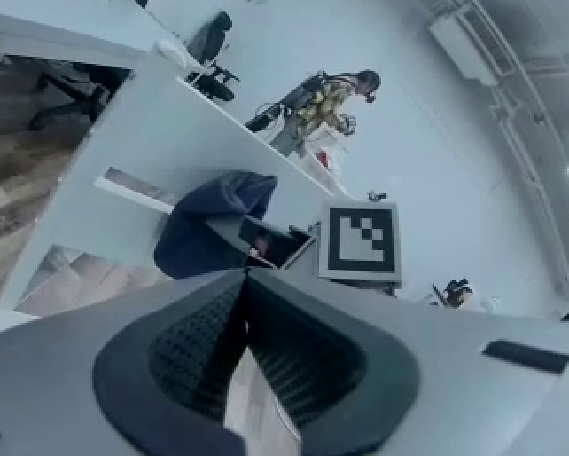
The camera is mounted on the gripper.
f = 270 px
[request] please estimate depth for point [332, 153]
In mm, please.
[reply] 2123
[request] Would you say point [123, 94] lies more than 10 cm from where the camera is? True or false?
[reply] true
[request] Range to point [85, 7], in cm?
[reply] 30
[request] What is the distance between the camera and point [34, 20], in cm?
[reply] 16
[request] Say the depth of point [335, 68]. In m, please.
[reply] 2.78
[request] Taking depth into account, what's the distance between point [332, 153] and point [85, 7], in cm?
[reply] 199
